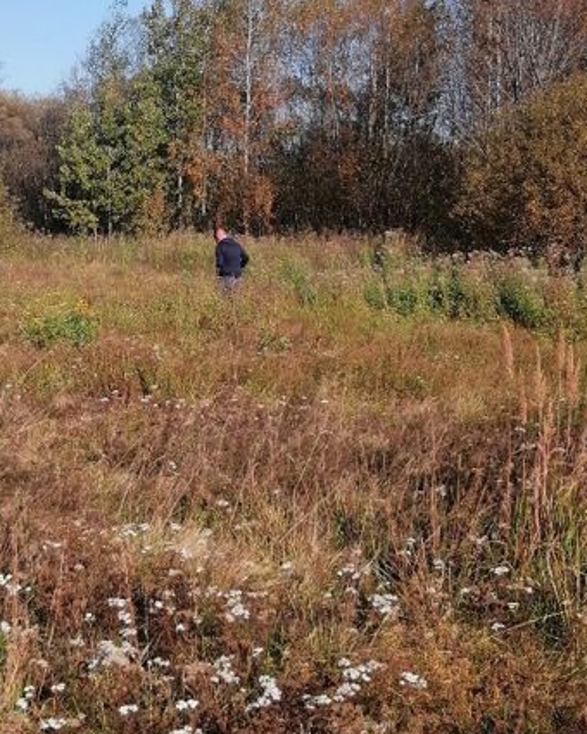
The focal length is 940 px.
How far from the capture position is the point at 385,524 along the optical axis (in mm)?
5372

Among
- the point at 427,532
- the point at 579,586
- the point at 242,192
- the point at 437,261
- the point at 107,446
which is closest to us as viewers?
the point at 579,586

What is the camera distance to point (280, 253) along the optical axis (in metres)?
19.4

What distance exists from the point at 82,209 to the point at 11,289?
57.4 feet

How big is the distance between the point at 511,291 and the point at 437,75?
18899 millimetres

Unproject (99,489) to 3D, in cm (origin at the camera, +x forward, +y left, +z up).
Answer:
(549, 113, -70)

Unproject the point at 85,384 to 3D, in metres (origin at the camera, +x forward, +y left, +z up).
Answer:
(8.23, 1.83, -0.15)

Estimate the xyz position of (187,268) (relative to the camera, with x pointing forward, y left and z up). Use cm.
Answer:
(1860, 212, 196)

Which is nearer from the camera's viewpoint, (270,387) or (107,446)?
(107,446)

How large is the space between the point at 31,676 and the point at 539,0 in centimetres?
2669

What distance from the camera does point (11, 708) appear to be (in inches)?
131

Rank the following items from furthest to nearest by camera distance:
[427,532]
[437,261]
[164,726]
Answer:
1. [437,261]
2. [427,532]
3. [164,726]

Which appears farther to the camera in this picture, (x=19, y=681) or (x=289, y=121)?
(x=289, y=121)

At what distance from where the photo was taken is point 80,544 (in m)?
4.56

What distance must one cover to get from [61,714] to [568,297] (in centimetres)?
1065

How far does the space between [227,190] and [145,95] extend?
4.34 meters

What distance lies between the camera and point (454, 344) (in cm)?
1099

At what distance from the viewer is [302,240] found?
23695 millimetres

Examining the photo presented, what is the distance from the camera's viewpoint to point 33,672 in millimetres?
3570

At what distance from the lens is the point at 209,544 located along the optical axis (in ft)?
15.5

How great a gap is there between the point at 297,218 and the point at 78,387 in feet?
78.7

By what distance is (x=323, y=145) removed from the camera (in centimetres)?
3122

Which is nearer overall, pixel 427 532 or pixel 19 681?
pixel 19 681
